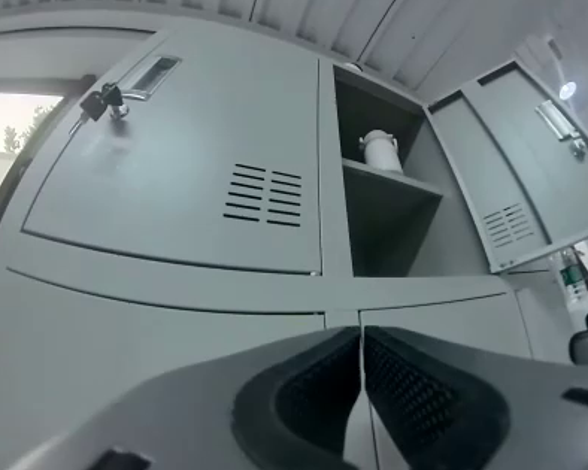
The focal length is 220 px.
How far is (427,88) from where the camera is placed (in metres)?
1.184

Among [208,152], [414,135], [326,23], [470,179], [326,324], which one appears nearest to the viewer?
[326,324]

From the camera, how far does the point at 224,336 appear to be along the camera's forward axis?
0.153 metres

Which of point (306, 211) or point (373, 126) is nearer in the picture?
point (306, 211)

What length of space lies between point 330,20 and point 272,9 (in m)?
0.351

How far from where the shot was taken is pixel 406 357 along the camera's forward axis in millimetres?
72

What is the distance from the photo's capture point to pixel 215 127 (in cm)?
22.9

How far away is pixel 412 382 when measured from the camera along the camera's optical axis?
0.067 m

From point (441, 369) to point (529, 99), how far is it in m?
0.529

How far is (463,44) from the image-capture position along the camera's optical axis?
844mm

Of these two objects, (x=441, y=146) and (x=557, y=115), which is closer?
(x=557, y=115)

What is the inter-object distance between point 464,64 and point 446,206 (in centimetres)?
129.8

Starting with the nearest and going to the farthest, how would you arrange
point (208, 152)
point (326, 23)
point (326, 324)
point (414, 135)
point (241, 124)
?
point (326, 324) < point (208, 152) < point (241, 124) < point (414, 135) < point (326, 23)

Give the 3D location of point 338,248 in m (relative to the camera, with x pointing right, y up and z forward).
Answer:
(0.039, -0.013, 0.204)

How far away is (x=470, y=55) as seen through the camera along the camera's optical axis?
2.699 ft

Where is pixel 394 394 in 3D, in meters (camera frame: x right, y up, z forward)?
(0.038, -0.069, 0.079)

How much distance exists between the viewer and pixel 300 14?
99.3cm

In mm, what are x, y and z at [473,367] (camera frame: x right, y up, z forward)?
(53, -45, 52)

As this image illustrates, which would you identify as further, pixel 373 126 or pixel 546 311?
pixel 373 126

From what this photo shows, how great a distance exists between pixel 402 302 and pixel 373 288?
0.108 ft

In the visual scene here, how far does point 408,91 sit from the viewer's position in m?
1.261

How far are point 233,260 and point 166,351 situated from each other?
0.078 meters

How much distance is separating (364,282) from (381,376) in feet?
0.358
